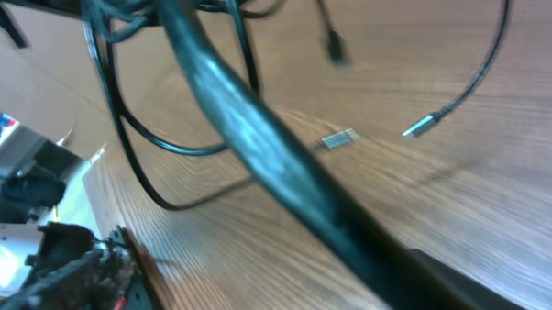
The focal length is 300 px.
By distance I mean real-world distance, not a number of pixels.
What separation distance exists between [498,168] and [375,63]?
0.240 metres

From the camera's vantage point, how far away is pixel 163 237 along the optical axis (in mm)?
518

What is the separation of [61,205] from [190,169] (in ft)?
10.072

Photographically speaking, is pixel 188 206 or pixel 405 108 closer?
pixel 405 108

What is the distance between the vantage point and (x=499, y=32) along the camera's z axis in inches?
15.00

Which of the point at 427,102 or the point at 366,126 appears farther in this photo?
the point at 366,126

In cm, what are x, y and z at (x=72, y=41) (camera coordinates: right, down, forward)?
(-54.6, -30.4, 77.4)

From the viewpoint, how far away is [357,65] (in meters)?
0.489

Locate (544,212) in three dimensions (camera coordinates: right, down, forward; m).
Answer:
(0.231, 0.050, 0.262)

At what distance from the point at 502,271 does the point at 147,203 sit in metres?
0.575

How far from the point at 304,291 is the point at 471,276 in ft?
0.534

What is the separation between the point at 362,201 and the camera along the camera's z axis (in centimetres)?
35.6

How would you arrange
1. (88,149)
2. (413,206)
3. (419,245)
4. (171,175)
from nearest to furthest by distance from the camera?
(419,245), (413,206), (171,175), (88,149)

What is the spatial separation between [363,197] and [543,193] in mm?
161

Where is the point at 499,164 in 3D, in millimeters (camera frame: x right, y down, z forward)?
(222, 10, 300)

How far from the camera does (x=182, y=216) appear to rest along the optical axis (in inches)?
20.45

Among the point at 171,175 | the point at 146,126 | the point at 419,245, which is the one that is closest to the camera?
the point at 419,245

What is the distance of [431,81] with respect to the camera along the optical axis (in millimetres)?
397

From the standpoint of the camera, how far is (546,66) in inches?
12.93

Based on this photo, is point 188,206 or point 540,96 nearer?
point 540,96

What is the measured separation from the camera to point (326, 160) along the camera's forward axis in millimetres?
416

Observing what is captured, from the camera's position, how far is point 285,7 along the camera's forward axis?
0.750 m

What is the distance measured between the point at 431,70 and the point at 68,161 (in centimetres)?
377.0
